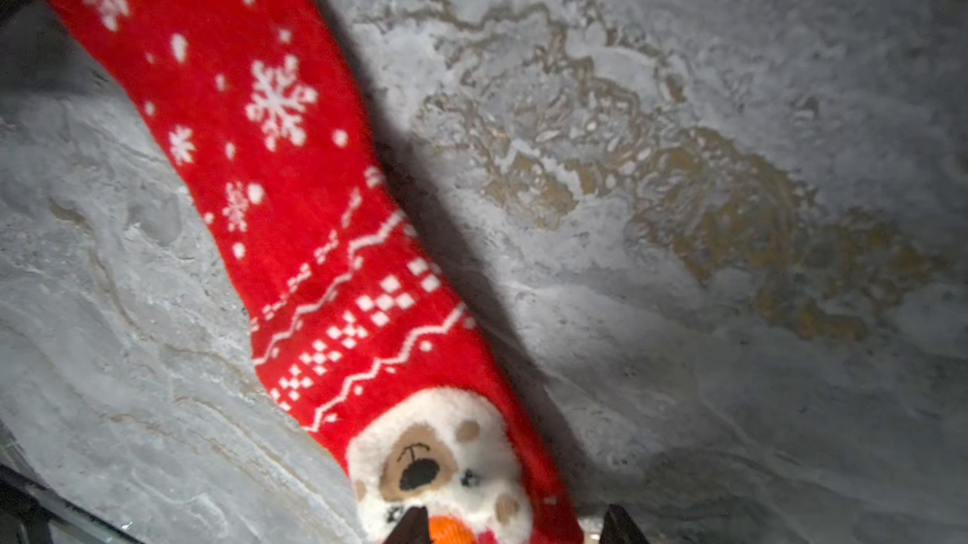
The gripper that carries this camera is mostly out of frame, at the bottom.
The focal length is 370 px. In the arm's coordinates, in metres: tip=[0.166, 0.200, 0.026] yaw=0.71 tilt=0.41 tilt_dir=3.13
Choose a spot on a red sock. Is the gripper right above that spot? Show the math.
Red sock: pixel (373, 359)
Where the gripper would land: (530, 514)
Error right in the image: about -0.049 m
Error up in the image: about 0.035 m
Image right, in the arm's axes = (cos(yaw), sin(yaw)) = (cos(0.71), sin(0.71)) = (0.758, 0.652)
Image up, in the arm's axes = (-sin(yaw), cos(yaw)) = (-0.652, 0.758)
Move = error right * image right + error up * image up = -0.049 * (0.758, 0.652) + 0.035 * (-0.652, 0.758) = (-0.060, -0.005) m
Goal = tip + move = (0.166, 0.200) + (-0.060, -0.005) = (0.106, 0.195) m
Length of the move = sqrt((-0.060)^2 + (-0.005)^2) = 0.060 m
Lined up (within 0.02 m)? 0.060 >= 0.02, so no
